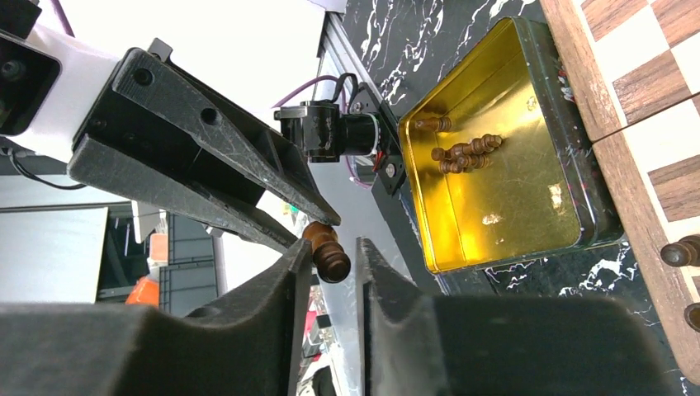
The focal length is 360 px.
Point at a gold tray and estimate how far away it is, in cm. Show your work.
Position in the image: (497, 212)
Endpoints: (449, 74), (508, 258)
Span in pixels = sqrt((508 - 449)^2 + (258 - 74)^2) = 193 px
Physical span ≈ 17.4 cm
Distance = focal length * physical span / span in pixels = 360 * 17.4 / 193 = 32.5 cm
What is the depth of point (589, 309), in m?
0.034
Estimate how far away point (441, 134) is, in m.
0.390
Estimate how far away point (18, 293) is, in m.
2.495
